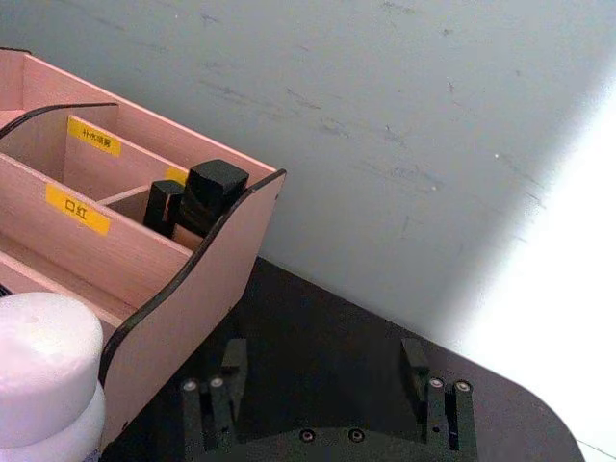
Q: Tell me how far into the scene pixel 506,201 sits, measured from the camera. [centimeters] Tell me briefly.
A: Pixel 506,201 sits 36.6 cm from the camera.
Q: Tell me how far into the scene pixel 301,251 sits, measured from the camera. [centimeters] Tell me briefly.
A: Pixel 301,251 sits 44.7 cm from the camera.
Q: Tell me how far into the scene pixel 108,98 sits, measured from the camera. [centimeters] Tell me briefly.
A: Pixel 108,98 sits 33.6 cm from the camera.
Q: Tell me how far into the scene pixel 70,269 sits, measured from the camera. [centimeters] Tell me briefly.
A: Pixel 70,269 sits 25.9 cm from the camera.
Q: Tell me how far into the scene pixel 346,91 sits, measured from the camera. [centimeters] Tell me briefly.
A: Pixel 346,91 sits 37.0 cm from the camera.
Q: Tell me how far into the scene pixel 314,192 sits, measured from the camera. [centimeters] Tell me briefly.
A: Pixel 314,192 sits 41.6 cm from the camera.
